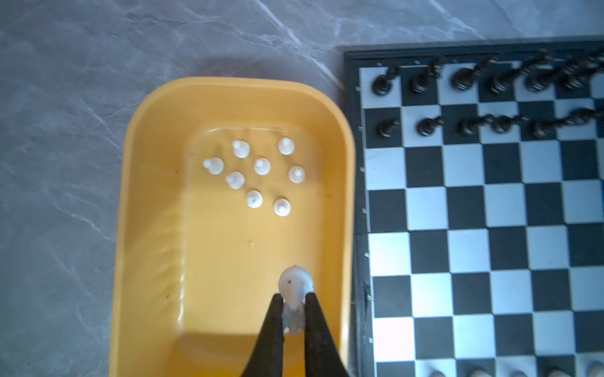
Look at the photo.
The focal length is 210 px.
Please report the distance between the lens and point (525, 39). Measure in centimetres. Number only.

21.9

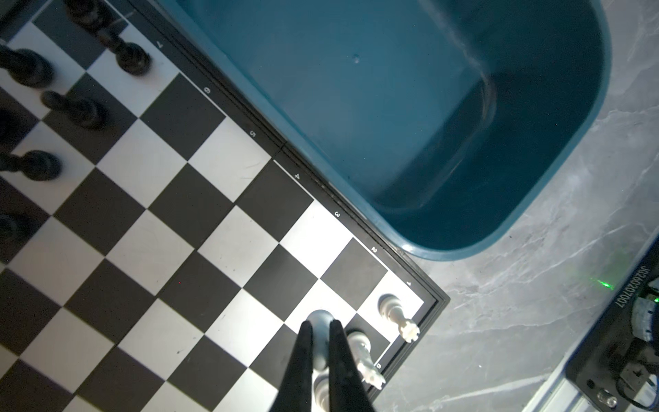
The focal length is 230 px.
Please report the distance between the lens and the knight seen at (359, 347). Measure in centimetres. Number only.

14.8

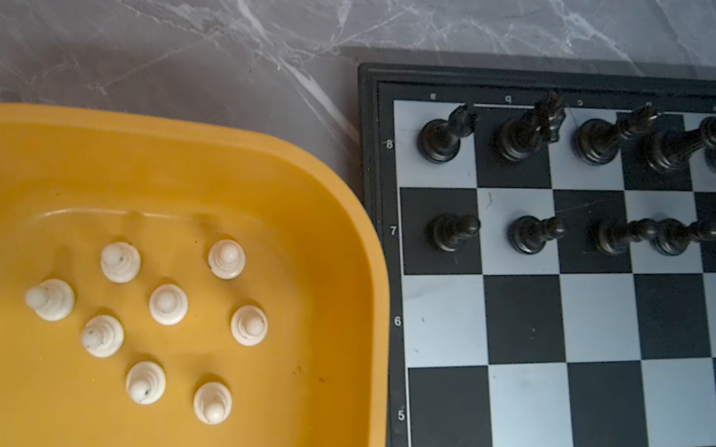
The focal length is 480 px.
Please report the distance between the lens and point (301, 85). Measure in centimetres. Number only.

23.2

